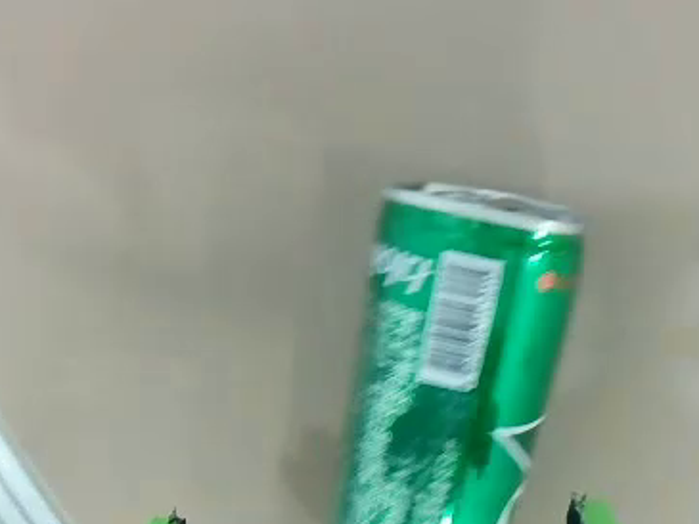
Depth-wise, pixel (136, 232) or pixel (575, 192): which comes first?
[A] pixel (575, 192)
[B] pixel (136, 232)
-> [A]
Please identify which of pixel (263, 322) and pixel (577, 58) is nearest the camera.
[A] pixel (263, 322)
[B] pixel (577, 58)
-> [B]
What is the distance between the camera and pixel (368, 100)?
[A] 6.5 cm
[B] 11.4 cm
[C] 20.1 cm
[D] 35.5 cm
-> [C]
